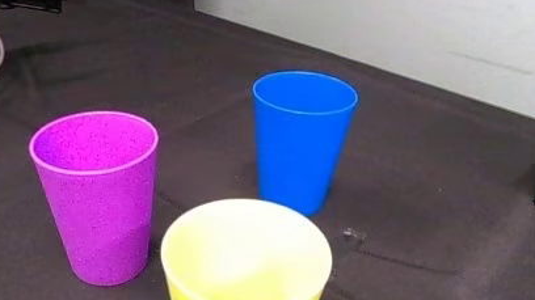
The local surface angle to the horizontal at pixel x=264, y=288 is 79 deg.
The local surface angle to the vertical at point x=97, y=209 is 8 deg.
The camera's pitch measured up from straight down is 60 deg.
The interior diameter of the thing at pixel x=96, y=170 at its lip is 6 centimeters.
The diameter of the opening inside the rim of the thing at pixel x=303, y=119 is 6 centimeters.
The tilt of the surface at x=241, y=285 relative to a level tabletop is 73 deg.
